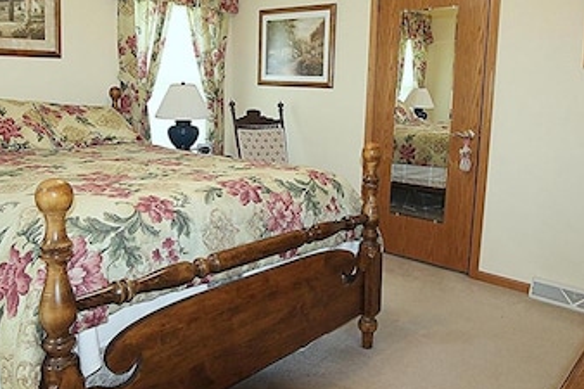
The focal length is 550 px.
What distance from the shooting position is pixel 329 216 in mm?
2410

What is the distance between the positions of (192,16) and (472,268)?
292 cm

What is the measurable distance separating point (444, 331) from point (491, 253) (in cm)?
93

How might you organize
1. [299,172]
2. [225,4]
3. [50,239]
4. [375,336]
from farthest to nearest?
[225,4]
[375,336]
[299,172]
[50,239]

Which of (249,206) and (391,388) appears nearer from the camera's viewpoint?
(249,206)

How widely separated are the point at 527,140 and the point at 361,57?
51.2 inches

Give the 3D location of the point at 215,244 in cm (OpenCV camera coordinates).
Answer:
(-27, 17, 188)

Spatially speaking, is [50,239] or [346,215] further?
[346,215]

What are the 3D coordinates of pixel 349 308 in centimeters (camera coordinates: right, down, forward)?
(25, 51, 258)

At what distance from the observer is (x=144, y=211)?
1.70 metres

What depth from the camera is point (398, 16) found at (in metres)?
3.88

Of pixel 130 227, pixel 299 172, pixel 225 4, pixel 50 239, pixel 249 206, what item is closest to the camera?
pixel 50 239

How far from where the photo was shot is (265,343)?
211 centimetres

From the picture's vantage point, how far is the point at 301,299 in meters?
2.25

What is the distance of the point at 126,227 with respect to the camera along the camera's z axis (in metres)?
1.63

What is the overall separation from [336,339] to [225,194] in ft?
3.93

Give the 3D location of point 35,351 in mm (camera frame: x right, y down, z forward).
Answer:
(-672, 410, 1411)

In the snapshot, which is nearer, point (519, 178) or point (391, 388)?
point (391, 388)

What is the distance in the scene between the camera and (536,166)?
3.47m

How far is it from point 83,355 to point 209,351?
1.52 ft

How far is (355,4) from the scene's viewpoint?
406cm

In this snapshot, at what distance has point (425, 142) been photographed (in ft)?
12.9

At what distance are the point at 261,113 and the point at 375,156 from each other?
8.04 ft
